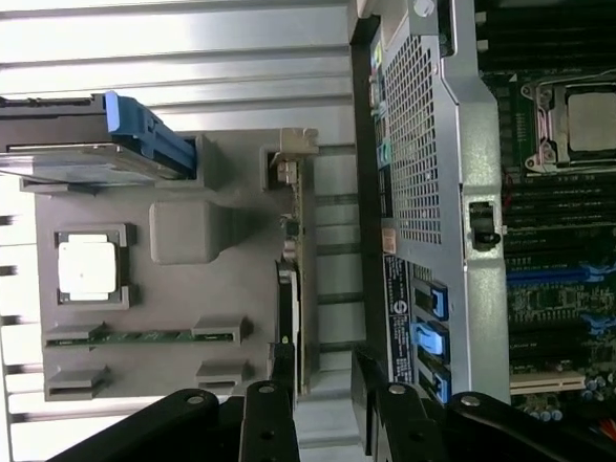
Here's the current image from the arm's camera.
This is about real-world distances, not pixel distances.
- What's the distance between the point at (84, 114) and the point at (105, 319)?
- ~7.9 inches
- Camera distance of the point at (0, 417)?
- ~13.1 inches
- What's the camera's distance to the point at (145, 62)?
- ~12.9 inches
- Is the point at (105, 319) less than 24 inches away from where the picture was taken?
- yes
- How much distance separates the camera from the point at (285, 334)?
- ~9.9 inches
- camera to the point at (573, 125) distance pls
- ~12.2 inches
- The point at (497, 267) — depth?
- ~6.5 inches
